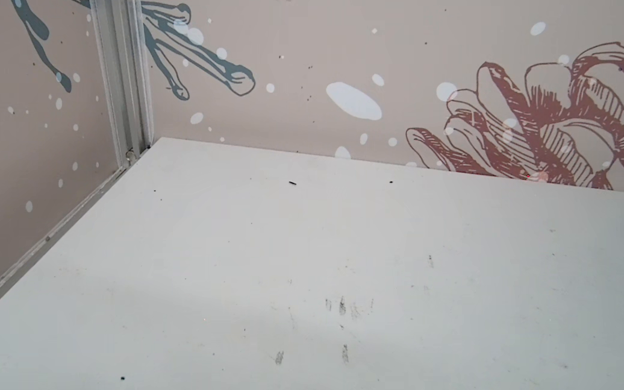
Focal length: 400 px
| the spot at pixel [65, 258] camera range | 11.3 in. |
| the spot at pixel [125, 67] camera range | 18.1 in. |
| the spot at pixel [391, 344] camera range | 10.5 in. |
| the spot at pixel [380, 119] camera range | 19.3 in. |
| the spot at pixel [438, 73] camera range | 18.4 in. |
